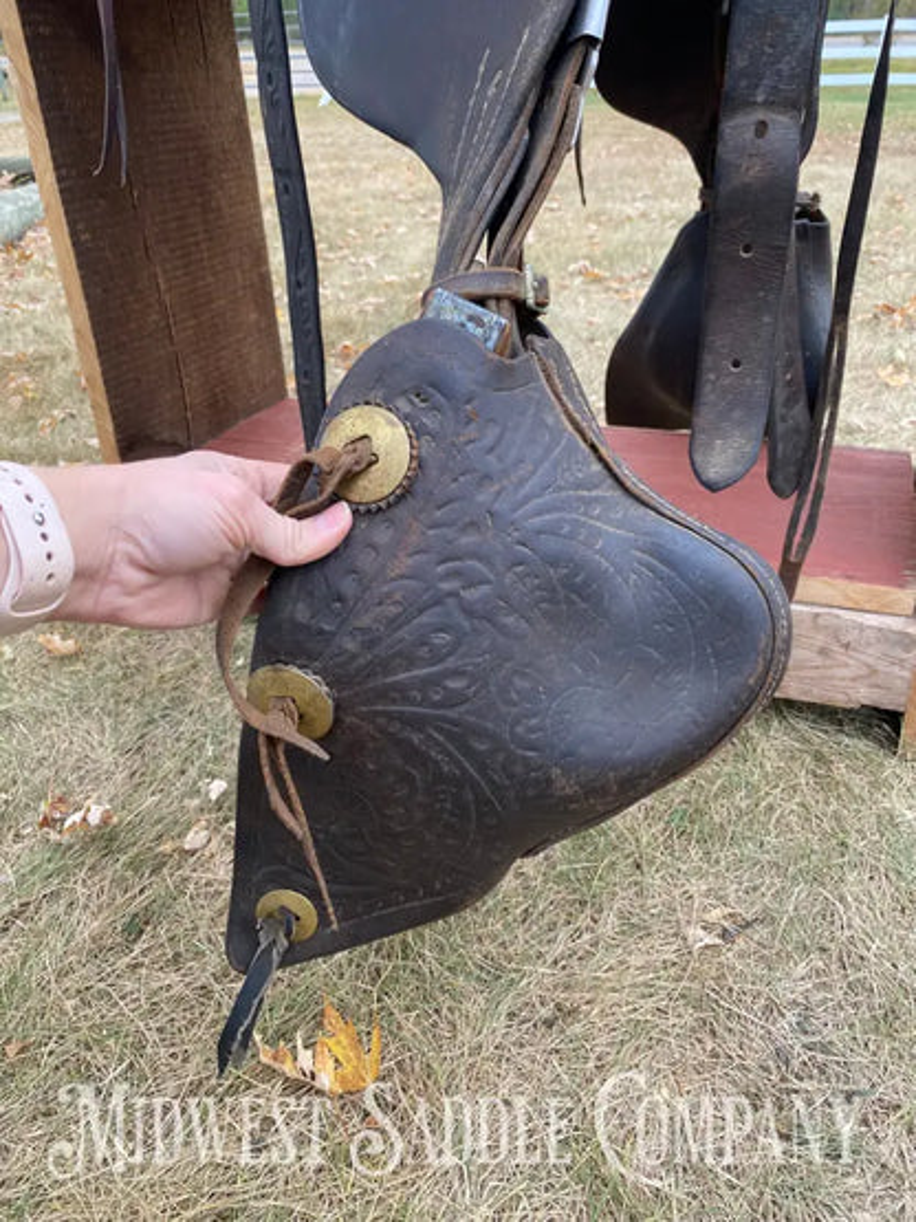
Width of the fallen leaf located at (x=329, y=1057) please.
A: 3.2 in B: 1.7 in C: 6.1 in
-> A
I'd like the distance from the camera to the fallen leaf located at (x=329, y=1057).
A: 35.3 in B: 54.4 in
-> A
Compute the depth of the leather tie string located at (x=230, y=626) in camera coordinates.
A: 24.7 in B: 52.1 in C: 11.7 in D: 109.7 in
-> A
